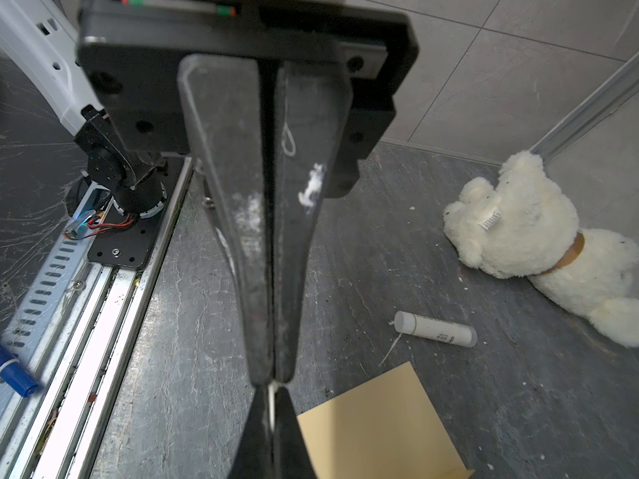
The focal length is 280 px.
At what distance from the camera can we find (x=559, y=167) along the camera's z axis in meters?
0.686

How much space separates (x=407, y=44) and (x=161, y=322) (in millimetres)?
332

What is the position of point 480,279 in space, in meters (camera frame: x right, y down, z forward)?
(0.240, 0.058, 0.468)

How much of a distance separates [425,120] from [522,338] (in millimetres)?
429

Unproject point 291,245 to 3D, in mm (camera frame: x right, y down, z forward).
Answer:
(-8, 2, 77)

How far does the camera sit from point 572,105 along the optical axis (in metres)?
0.637

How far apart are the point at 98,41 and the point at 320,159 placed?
65 millimetres

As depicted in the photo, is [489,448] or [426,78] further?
[426,78]

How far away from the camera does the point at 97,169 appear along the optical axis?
259mm

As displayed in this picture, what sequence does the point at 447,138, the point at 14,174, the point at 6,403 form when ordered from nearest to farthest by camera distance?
the point at 6,403 → the point at 14,174 → the point at 447,138

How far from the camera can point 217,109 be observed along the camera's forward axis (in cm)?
7.2

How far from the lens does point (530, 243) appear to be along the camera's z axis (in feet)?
1.343

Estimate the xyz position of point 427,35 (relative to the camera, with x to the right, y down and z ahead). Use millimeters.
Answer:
(180, -330, 515)

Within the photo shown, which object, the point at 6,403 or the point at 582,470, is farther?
the point at 582,470

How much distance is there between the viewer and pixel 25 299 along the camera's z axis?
263 mm

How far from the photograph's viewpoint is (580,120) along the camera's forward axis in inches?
25.22

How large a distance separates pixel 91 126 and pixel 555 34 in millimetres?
703

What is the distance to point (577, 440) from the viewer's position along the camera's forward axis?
0.382 meters

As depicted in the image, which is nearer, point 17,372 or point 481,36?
point 17,372

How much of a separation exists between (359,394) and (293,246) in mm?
305

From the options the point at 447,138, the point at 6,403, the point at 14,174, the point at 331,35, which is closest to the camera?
the point at 331,35

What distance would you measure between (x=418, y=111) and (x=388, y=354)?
48.4 centimetres

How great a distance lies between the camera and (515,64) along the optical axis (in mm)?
564
